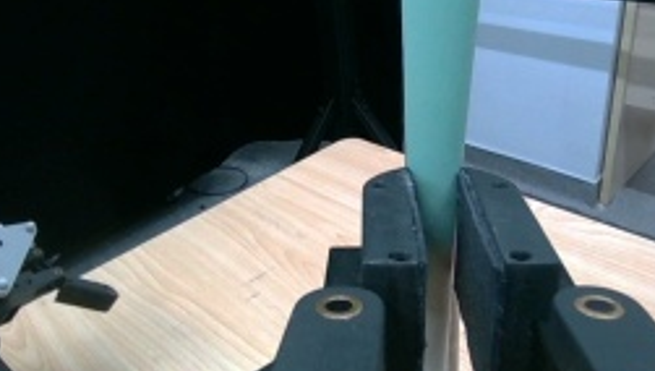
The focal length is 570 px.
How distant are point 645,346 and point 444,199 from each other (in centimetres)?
4.6

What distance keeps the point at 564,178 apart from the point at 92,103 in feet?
4.544

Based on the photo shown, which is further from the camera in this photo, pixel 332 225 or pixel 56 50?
pixel 56 50

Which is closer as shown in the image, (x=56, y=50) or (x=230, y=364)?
(x=230, y=364)

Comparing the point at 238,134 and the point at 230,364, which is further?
the point at 238,134

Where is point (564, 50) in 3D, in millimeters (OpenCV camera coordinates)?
(652, -369, 1491)

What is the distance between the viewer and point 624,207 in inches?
61.89

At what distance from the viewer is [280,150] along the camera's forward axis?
86.99 inches

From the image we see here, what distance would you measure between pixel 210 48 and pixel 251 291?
4.754ft

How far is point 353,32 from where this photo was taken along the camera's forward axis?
5.422 ft

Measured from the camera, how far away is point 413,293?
76 mm

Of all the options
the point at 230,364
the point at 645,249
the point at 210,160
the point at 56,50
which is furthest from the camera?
the point at 210,160

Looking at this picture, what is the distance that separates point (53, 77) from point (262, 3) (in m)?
0.724

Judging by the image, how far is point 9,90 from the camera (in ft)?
4.867

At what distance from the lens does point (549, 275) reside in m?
0.073

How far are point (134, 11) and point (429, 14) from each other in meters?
1.726

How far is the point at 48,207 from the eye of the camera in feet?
5.411

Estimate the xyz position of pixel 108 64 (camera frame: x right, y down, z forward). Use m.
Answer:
(-0.603, -0.338, 1.638)

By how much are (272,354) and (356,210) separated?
21.7 centimetres

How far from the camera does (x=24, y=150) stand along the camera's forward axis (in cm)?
155.6

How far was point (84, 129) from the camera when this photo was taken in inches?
65.08

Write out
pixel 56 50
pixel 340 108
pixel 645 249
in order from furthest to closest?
pixel 340 108 → pixel 56 50 → pixel 645 249

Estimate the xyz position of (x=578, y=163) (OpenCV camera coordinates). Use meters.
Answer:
(0.740, -0.066, 1.606)
